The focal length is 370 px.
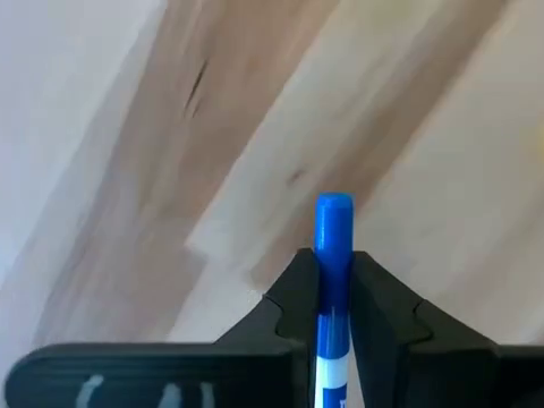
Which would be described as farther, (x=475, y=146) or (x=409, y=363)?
(x=475, y=146)

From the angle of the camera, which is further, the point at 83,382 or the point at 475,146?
the point at 475,146

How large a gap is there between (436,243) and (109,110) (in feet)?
0.379

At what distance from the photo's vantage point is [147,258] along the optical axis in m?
0.128

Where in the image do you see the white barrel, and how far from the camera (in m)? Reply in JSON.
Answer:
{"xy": [331, 374], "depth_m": 0.096}

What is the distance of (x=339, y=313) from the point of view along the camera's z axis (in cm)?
9.4

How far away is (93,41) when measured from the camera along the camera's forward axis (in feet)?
0.369

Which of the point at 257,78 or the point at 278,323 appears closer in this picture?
the point at 278,323

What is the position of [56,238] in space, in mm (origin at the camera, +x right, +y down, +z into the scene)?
(-71, 12, 127)

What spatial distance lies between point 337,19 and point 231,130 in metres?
0.046

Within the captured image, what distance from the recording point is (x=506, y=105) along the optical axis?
112 millimetres

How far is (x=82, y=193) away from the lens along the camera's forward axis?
0.123m

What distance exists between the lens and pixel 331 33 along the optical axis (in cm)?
10.9

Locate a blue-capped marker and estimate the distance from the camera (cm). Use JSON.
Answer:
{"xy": [333, 245], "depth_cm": 9.3}

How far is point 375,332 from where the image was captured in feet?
0.246

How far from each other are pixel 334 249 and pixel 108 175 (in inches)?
3.02

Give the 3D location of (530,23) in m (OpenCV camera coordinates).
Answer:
(0.080, -0.056, 0.106)

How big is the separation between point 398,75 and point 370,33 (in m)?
0.015

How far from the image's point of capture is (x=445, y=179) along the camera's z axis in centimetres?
11.9
